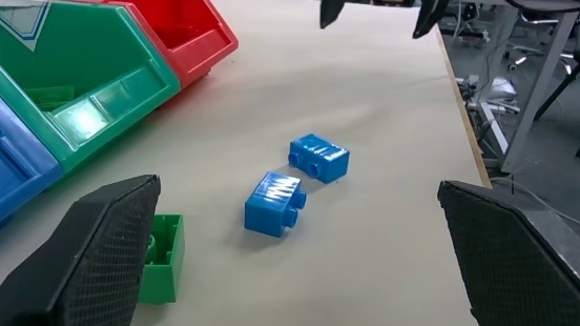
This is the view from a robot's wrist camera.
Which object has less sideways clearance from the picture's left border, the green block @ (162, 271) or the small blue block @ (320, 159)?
the green block

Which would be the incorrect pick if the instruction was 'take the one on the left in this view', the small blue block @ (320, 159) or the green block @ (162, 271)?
the small blue block

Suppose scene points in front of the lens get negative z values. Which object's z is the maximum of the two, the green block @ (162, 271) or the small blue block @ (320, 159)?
the green block

